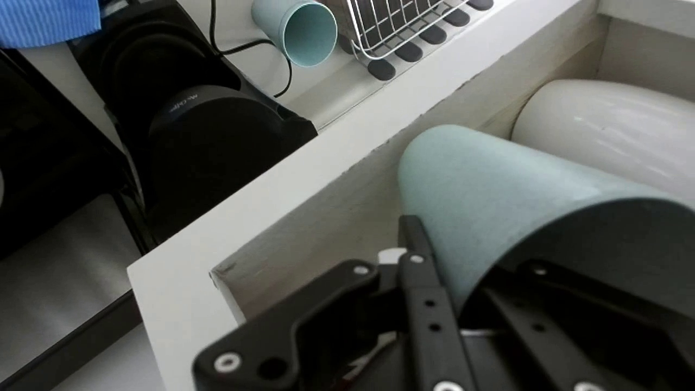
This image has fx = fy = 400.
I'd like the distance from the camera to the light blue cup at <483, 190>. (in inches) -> 5.3 inches, roughly.
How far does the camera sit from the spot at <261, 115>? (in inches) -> 16.2 inches, roughly.
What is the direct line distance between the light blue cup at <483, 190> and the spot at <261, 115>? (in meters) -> Estimated: 0.320 meters.
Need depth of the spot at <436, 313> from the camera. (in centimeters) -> I'd say 9.4 centimeters.
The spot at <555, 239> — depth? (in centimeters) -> That's 16.5 centimeters.
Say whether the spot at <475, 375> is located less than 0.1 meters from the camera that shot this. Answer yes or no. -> Yes.
